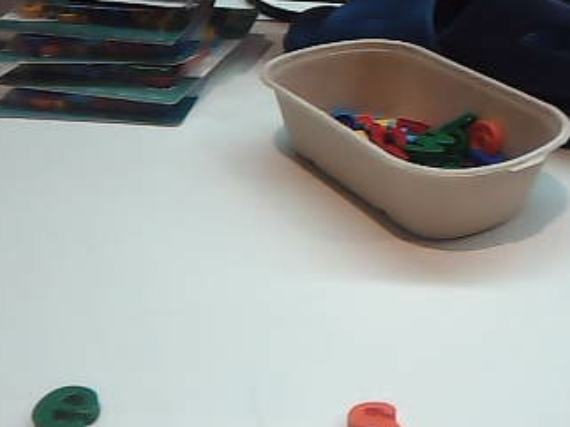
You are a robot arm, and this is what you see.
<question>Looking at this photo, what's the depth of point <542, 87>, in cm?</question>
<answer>47.8</answer>
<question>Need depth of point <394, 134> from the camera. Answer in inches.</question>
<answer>18.5</answer>
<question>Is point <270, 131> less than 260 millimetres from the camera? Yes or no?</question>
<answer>no</answer>
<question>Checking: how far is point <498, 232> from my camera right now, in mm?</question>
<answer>412</answer>
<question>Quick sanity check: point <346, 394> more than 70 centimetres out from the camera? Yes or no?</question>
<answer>no</answer>
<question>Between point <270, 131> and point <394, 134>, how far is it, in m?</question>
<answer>0.094</answer>
